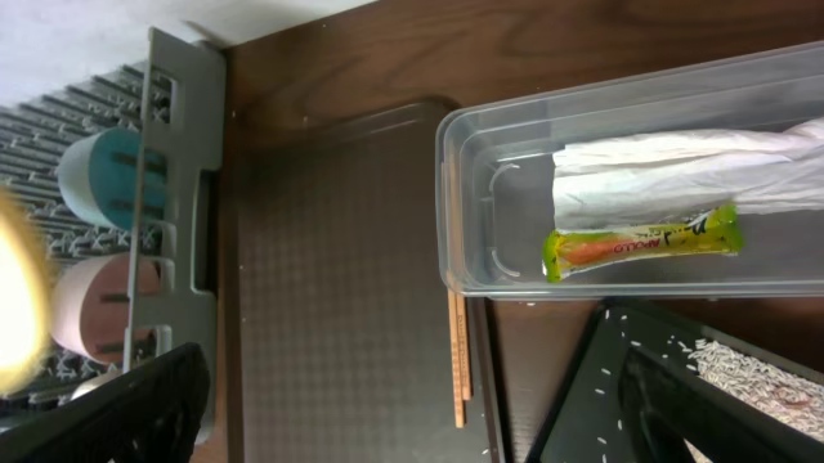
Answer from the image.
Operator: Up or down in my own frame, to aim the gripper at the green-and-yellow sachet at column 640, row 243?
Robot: Move down.
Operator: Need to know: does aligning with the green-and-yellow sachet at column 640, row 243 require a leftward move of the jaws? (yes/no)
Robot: No.
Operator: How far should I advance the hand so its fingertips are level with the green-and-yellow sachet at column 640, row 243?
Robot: Estimated 205 mm.
